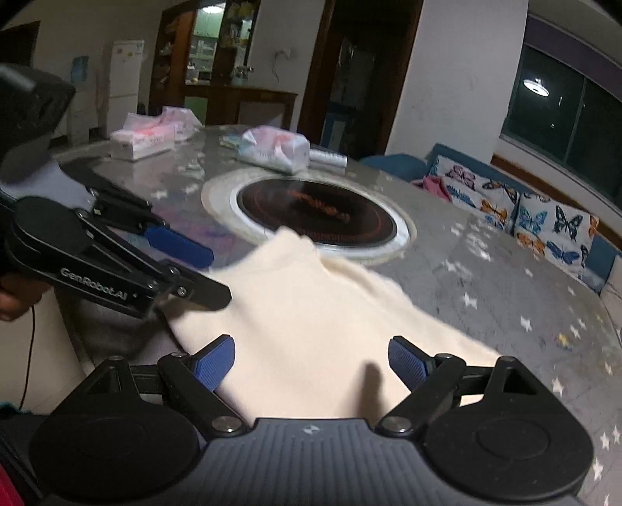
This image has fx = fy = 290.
The scene depth at the surface at [526, 150] is 1.74 m.
Relative to the camera, the surface at [436, 142] sits at a depth of 1.80 m.
Of the surface at [388, 156] and the surface at [248, 27], the one sitting further away is the surface at [248, 27].
